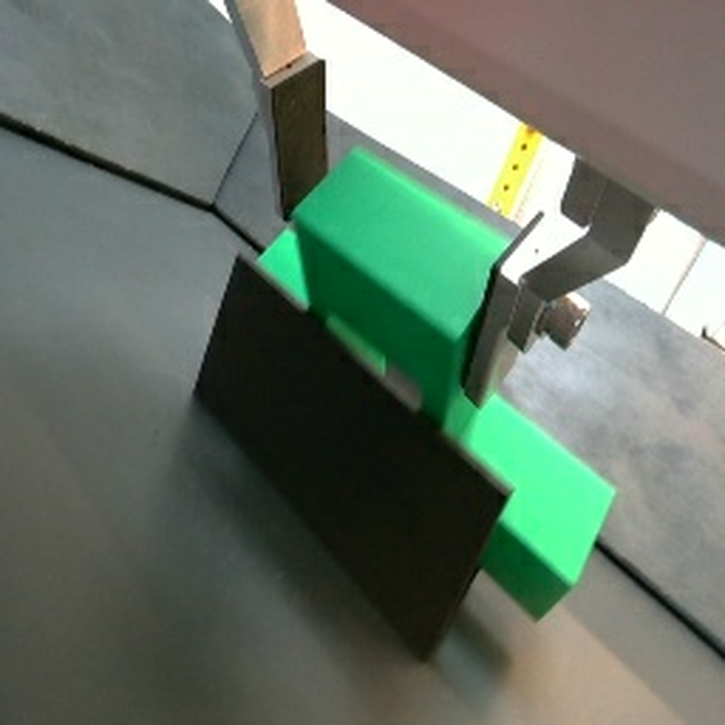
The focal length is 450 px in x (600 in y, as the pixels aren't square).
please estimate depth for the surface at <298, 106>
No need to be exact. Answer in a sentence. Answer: The estimated depth of the surface at <298, 106> from the camera is 0.14 meters.
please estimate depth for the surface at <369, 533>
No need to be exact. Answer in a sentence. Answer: The estimated depth of the surface at <369, 533> from the camera is 0.15 meters.
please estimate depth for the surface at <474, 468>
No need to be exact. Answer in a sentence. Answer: The estimated depth of the surface at <474, 468> from the camera is 0.13 meters.
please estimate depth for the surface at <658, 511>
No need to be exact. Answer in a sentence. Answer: The estimated depth of the surface at <658, 511> from the camera is 0.32 meters.
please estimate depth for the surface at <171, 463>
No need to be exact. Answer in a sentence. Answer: The estimated depth of the surface at <171, 463> from the camera is 0.14 meters.
